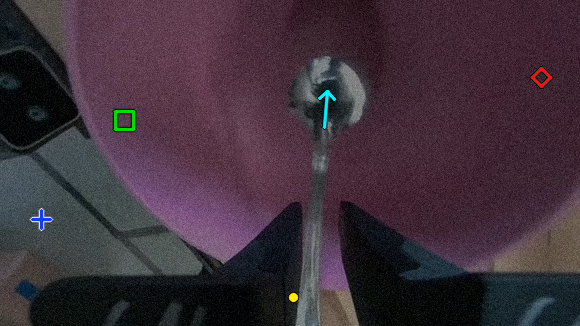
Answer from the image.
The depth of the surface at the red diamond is 0.09m.
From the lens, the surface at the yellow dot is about 0.08m away.
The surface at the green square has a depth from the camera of 0.11m.
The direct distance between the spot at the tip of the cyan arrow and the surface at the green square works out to 0.08m.
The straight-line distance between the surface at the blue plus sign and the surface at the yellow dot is 2.65m.
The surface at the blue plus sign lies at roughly 2.02m from the camera.
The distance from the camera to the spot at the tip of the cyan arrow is 0.12m.
